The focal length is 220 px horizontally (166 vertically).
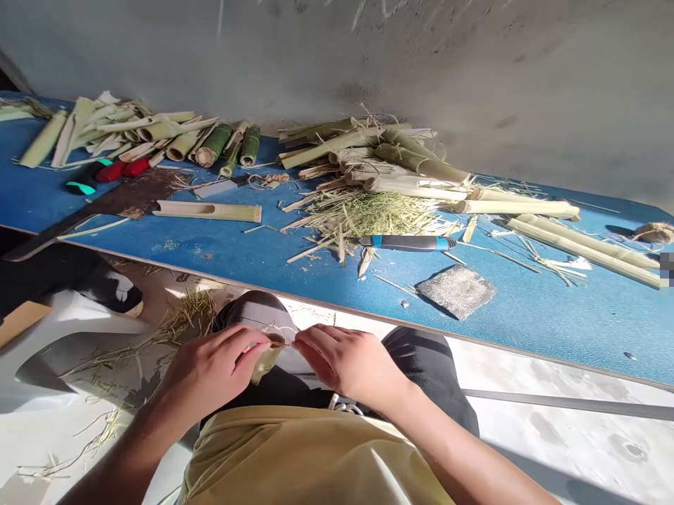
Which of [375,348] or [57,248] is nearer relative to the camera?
[375,348]

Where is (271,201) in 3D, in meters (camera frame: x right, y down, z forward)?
(-0.127, -0.129, 0.410)

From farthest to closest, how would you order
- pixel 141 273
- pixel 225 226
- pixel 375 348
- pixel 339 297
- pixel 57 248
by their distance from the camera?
pixel 141 273, pixel 57 248, pixel 225 226, pixel 339 297, pixel 375 348

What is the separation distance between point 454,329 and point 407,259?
0.14 meters

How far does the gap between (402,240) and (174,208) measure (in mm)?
378

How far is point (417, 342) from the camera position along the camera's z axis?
1.995 feet

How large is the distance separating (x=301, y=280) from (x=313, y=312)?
937 mm

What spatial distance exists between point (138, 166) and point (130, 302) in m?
0.82

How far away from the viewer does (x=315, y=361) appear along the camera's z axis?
26.1cm

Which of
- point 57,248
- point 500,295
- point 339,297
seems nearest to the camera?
point 339,297

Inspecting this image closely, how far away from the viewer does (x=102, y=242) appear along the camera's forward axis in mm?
259

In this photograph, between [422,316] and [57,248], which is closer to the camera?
[422,316]

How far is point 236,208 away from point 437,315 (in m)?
0.35

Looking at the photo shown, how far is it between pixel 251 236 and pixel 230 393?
0.26 meters

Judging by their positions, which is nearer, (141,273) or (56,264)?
(56,264)

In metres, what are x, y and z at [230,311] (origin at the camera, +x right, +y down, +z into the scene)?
(-0.285, 0.208, 0.545)

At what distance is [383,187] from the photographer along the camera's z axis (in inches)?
17.23

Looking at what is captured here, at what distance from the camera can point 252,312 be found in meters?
0.51

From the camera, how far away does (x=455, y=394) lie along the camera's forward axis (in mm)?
481

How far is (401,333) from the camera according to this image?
65.3cm

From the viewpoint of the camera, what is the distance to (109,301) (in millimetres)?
705

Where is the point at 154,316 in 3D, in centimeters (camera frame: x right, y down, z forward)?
(-87.4, 41.0, 91.7)

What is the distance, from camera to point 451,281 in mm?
365
